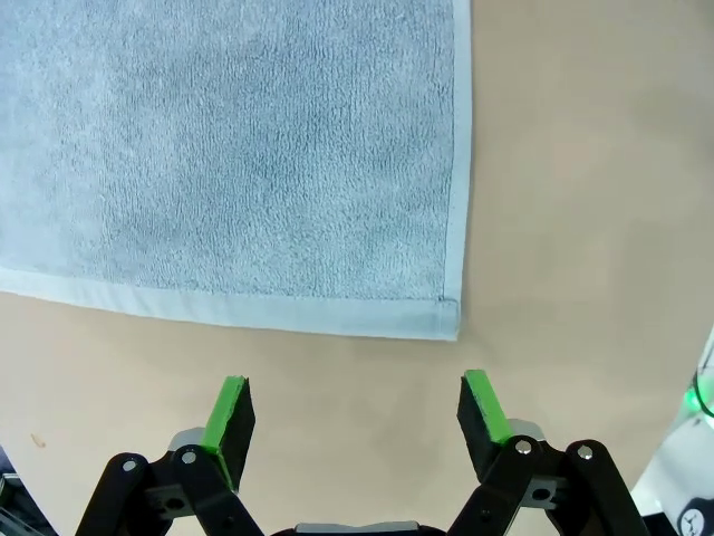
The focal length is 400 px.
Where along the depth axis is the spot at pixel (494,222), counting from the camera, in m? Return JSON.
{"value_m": 0.161}
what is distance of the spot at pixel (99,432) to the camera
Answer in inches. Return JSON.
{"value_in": 9.5}
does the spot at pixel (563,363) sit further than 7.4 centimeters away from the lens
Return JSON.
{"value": true}
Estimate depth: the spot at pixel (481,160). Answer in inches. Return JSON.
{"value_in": 6.0}
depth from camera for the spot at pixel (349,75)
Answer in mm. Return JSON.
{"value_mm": 147}
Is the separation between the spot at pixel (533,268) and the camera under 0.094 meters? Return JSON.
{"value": false}
